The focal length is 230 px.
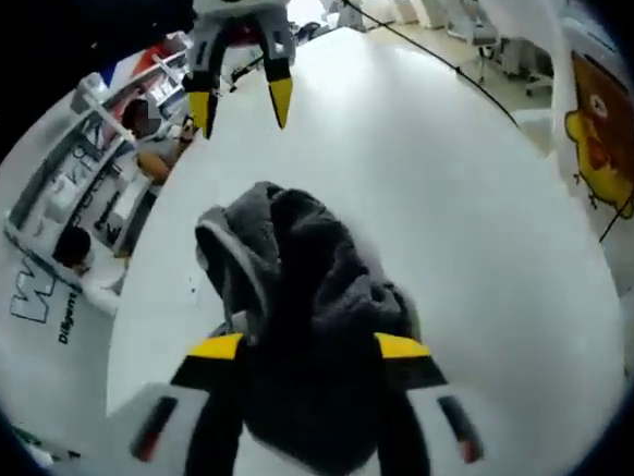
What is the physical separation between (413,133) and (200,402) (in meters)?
0.38

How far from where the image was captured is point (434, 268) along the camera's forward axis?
0.20m

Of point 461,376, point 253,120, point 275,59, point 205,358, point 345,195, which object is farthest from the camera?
point 253,120

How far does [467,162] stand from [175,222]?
701 mm

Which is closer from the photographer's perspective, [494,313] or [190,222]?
[494,313]

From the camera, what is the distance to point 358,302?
0.16 meters

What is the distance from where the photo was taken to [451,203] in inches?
8.75

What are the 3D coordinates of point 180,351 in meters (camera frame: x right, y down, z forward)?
(-0.239, 0.200, 0.313)

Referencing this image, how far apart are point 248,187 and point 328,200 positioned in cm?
20.9

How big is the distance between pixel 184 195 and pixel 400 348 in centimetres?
76.3

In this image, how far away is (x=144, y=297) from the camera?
48.4 centimetres

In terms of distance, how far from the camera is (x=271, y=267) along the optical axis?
0.538 feet

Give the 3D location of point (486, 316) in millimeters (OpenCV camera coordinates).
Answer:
(149, 70, 152)

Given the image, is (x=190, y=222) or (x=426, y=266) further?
(x=190, y=222)

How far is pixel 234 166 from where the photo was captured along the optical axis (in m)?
0.55

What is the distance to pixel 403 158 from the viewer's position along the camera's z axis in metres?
0.29

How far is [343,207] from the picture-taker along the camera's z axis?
29.7 centimetres

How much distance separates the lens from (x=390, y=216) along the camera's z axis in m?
0.26

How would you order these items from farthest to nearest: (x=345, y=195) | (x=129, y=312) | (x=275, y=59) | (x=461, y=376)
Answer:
(x=129, y=312) → (x=345, y=195) → (x=275, y=59) → (x=461, y=376)

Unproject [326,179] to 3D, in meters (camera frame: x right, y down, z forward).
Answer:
(0.014, -0.090, 0.342)

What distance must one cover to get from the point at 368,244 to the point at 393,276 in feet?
0.16

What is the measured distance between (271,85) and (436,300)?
24.9 centimetres

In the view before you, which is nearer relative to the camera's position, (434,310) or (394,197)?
(434,310)
